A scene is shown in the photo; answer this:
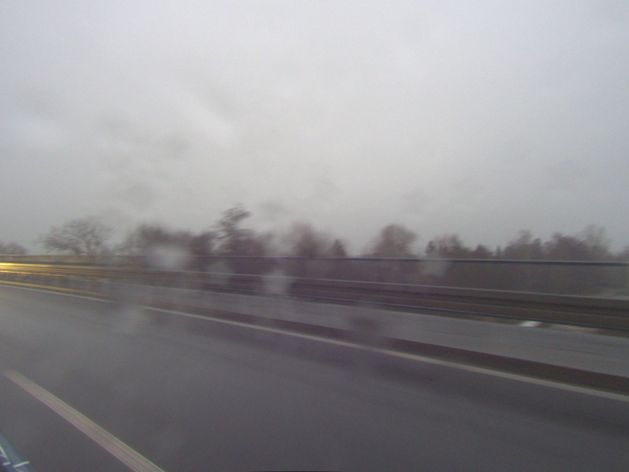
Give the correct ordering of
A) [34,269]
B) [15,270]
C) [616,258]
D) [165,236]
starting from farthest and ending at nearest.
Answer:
1. [165,236]
2. [15,270]
3. [34,269]
4. [616,258]

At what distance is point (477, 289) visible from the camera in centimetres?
525

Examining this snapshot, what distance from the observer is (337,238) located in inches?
1470

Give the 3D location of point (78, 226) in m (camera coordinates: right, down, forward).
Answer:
(-34.66, -1.36, 56.27)

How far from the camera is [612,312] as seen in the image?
4.39m

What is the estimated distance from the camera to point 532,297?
15.9 ft

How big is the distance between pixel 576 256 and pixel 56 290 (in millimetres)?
14147

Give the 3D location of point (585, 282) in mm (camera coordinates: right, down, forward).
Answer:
(3739, 623, 5561)

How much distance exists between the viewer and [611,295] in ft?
14.4

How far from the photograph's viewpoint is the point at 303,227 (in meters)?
35.6

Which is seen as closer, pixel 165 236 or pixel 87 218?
pixel 87 218

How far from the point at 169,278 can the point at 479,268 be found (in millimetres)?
7201

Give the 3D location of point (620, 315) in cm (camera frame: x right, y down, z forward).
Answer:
(327, 82, 432)

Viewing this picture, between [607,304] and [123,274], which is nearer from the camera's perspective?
[607,304]

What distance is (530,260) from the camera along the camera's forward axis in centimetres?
604

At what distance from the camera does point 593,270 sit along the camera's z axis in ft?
18.0

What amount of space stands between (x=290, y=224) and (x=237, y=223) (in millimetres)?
5828

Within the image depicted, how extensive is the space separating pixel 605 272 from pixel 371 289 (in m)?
3.12

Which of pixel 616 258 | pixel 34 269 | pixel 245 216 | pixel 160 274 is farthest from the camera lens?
pixel 245 216

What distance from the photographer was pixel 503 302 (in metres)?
5.07

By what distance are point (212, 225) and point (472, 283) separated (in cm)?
3229

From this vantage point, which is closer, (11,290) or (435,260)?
(435,260)

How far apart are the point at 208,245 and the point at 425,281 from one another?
2860cm
